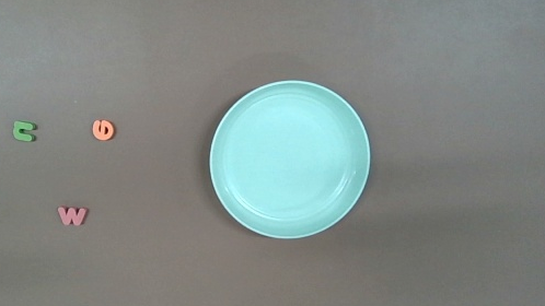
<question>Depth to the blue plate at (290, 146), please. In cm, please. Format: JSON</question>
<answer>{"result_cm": 53.8}</answer>
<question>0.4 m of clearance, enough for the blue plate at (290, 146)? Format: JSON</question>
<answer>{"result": true}</answer>
